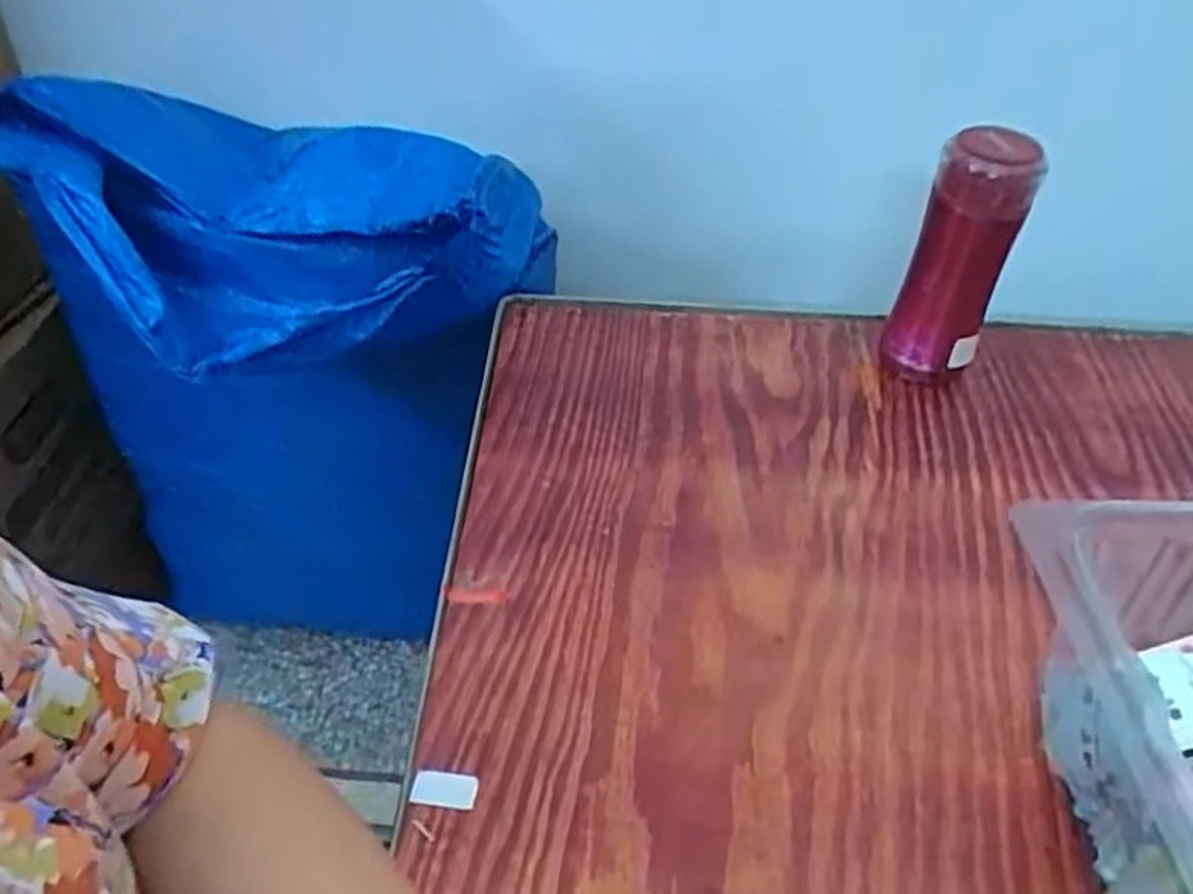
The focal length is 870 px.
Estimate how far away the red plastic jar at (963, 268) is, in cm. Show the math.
Edges: (1007, 127), (909, 377)
Actual size ≈ 19.8 cm
Size in the image = √((1007 − 909)² + (377 − 127)²) = 269 px
Depth = focal length × actual size / size in the image = 870 × 19.8 / 269 = 64.0 cm
